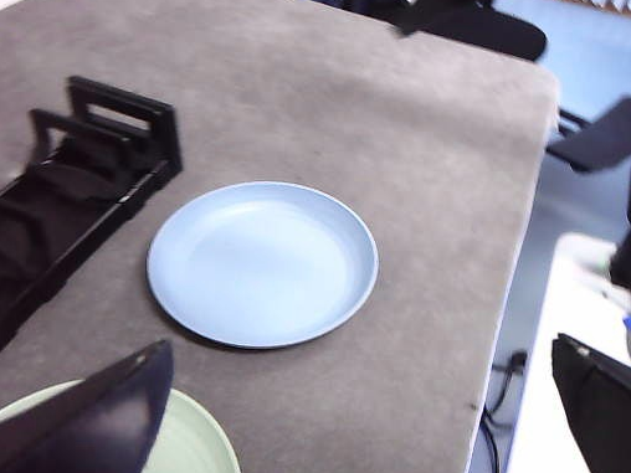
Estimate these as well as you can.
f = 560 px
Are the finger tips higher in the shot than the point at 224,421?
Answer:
Yes.
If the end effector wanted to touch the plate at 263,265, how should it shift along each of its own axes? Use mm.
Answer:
The hand-frame displacement from the fingertips to the plate at 263,265 is 93 mm left, 133 mm down and 370 mm forward.
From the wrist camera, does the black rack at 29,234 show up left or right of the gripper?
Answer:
To center on the black rack at 29,234, the arm must translate left.
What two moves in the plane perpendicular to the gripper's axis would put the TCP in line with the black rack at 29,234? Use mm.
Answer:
The alignment correction needed for the black rack at 29,234 in gripper coordinates is 265 mm left and 80 mm down.
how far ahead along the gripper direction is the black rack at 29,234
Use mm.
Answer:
Measured along the approach axis, the fingertips are short of the black rack at 29,234 by 309 mm.
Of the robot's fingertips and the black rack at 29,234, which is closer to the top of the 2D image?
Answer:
The black rack at 29,234 is nearer the top of the 2D image than the robot's fingertips.
